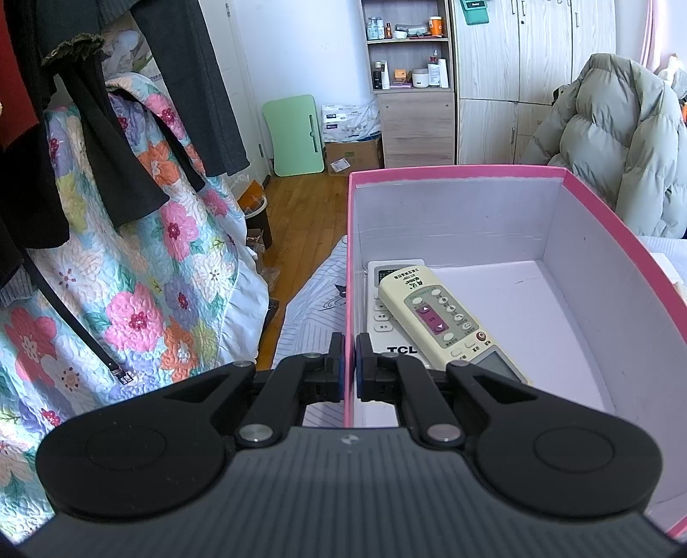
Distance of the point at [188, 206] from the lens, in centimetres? 84.2 centimetres
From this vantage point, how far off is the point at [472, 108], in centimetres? 161.0 centimetres
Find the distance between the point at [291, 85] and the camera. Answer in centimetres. 193.5 centimetres
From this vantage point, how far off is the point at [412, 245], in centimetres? 29.8 centimetres
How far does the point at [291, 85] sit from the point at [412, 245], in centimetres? 208.2 centimetres
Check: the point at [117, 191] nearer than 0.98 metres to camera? yes
